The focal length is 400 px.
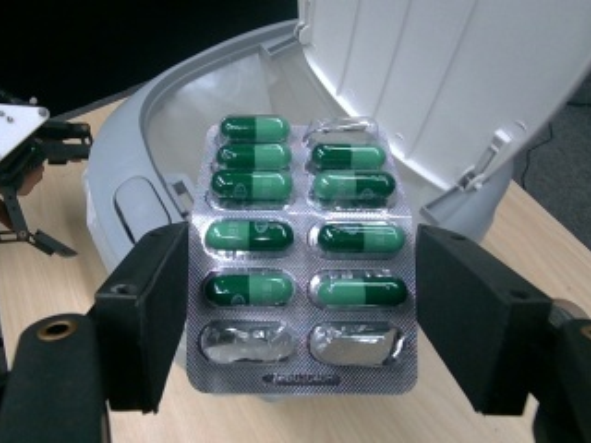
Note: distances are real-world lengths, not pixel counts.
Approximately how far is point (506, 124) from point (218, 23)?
3.999 feet

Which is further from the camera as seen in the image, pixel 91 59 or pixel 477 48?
pixel 91 59

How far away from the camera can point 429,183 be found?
0.224 metres

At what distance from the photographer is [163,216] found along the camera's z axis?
18.3 cm

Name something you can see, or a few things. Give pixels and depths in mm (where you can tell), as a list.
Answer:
- clear bag (176, 111)
- raised lid (462, 83): 183 mm

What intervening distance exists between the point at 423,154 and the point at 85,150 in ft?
1.043

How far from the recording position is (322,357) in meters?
0.082

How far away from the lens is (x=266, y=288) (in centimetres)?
8.1

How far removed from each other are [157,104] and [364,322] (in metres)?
0.203

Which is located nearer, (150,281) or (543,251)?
(150,281)

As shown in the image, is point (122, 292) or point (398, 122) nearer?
point (122, 292)

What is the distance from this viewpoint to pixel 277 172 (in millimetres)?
91

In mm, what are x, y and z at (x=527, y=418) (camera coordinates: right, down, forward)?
(203, 173, 370)

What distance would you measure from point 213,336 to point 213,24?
129.7 centimetres

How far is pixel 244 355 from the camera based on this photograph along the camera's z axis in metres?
0.081

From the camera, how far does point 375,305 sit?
3.31 inches

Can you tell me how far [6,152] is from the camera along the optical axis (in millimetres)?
281

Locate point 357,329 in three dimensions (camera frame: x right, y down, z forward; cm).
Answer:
(1.2, 2.2, 8.3)
